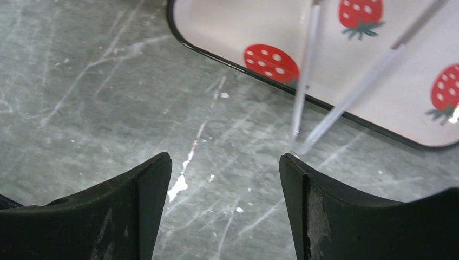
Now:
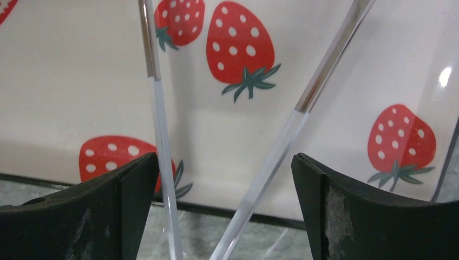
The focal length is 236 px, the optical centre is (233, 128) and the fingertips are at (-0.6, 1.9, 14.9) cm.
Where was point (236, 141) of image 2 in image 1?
[344, 64]
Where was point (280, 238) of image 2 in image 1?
[353, 141]
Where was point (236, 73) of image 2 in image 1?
[354, 22]
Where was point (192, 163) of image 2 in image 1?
[313, 72]
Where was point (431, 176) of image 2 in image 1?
out of view
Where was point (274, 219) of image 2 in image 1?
[357, 120]
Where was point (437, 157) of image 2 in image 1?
out of view
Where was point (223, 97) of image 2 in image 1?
[342, 35]
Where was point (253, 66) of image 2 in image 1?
[366, 20]
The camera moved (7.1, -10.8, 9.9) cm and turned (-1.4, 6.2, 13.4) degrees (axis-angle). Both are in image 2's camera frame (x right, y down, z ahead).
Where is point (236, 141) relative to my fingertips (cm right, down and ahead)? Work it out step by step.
In image 1: (344, 64)
Lens distortion: small
Without the rotation = (344, 64) rotated by (1.4, -6.2, -13.4) degrees = (298, 40)
Disparity in y = 40 - 141 = -101 px
Pixels from centre = 40 - 128 = -88 px
Depth = (focal length × move down - pixels from centre × move ahead) / disparity = (236 × (-10.8) - (-88) × 9.9) / (-101) = (-2548.8 - (-871.2)) / (-101) = -1677.6 / (-101) = 16.6 cm
Right of the camera = (x - centre x) × depth / focal length = (236 - 233) × 16.6 / 236 = 0.2 cm
Down from the camera = (y - centre y) × depth / focal length = (141 - 128) × 16.6 / 236 = 0.9 cm
From the fingertips = (right, down, depth) - fingertips = (0.2, 0.9, 16.6) - (-0.6, 1.9, 14.9) = (0.8, -1.0, 1.7) cm
Between the fingers? no
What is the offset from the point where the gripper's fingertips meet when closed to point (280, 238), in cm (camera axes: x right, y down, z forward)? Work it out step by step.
In image 1: (353, 141)
Lens distortion: small
Without the rotation = (353, 141) rotated by (1.4, -6.2, -13.4) degrees = (322, 111)
Disparity in y = 111 - 238 = -127 px
Pixels from centre = 111 - 128 = -17 px
Depth = (focal length × move down - pixels from centre × move ahead) / disparity = (236 × (-10.8) - (-17) × 9.9) / (-127) = (-2548.8 - (-168.3)) / (-127) = -2380.5 / (-127) = 18.7 cm
Right of the camera = (x - centre x) × depth / focal length = (280 - 233) × 18.7 / 236 = 3.7 cm
Down from the camera = (y - centre y) × depth / focal length = (238 - 128) × 18.7 / 236 = 8.7 cm
From the fingertips = (right, down, depth) - fingertips = (3.7, 8.7, 18.7) - (-0.6, 1.9, 14.9) = (4.3, 6.8, 3.8) cm
Between the fingers? no
